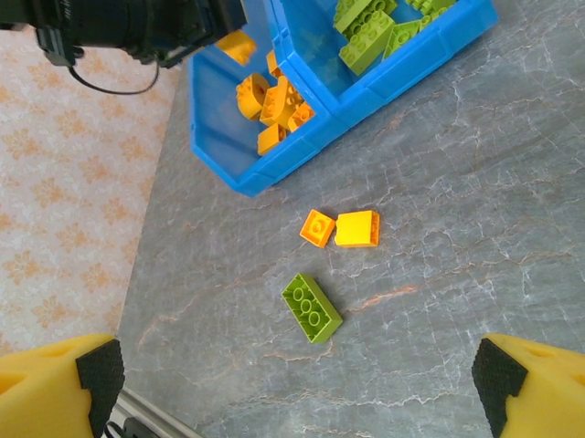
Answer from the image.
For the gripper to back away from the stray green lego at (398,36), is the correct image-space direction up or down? down
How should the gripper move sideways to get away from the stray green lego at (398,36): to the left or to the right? left
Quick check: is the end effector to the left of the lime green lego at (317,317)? yes
